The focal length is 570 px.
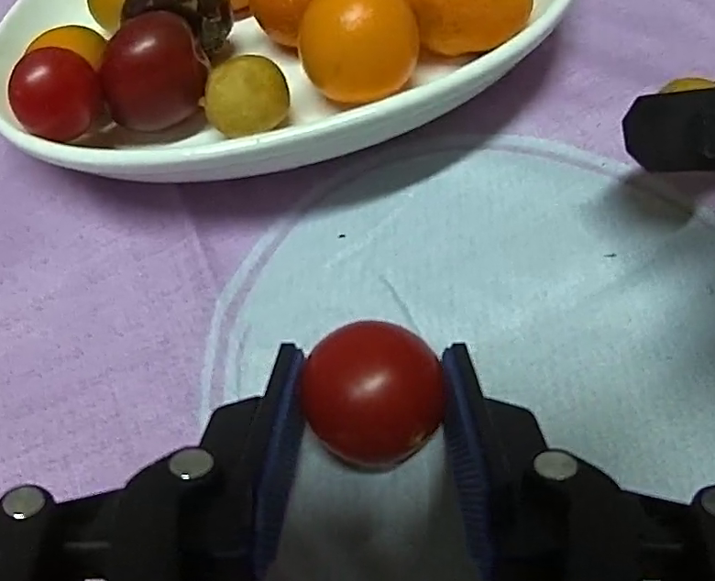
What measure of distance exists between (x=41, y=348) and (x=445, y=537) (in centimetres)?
11.7

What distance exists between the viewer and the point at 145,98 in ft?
0.51

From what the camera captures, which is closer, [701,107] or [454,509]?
[701,107]

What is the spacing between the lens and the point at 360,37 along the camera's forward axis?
145mm

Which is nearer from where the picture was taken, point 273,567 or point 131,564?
point 131,564

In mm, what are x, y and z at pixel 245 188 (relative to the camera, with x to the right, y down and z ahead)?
(-34, -30, 165)

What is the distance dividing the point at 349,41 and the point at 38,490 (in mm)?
132

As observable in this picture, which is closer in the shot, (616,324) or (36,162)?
(616,324)

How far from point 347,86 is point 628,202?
0.09m

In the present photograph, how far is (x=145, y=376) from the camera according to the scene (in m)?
0.14

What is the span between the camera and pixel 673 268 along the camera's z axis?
5.29 inches

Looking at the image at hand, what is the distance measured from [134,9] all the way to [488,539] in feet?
0.60

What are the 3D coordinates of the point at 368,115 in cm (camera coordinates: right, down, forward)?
(0.2, -4.1, 12.7)

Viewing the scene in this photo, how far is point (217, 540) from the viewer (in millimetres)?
72

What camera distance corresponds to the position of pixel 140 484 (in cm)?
7.6

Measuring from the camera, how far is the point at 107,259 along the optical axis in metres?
0.16

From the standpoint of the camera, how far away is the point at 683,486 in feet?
0.34
